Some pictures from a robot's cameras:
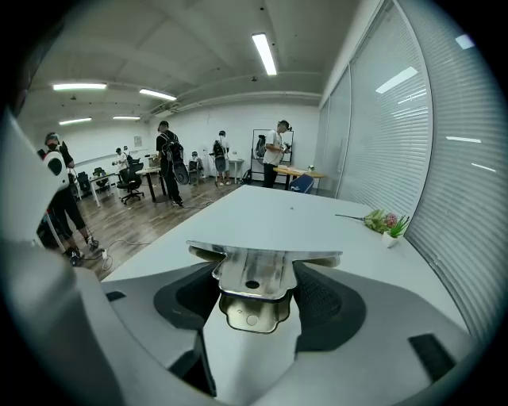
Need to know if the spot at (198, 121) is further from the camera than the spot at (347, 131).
yes
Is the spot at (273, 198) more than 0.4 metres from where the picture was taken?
yes
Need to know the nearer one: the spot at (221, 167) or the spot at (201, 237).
spot at (201, 237)
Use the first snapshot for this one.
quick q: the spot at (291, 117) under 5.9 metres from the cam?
yes
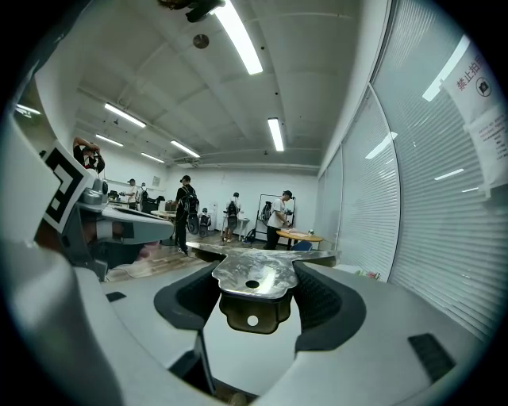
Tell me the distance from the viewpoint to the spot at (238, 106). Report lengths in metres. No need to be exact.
2.7
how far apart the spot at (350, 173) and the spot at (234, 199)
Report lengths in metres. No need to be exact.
3.2
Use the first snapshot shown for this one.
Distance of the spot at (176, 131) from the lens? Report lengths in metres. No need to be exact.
4.4
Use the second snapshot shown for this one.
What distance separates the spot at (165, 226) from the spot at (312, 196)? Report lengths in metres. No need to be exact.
4.2
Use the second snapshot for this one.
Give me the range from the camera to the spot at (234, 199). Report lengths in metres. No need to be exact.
3.8
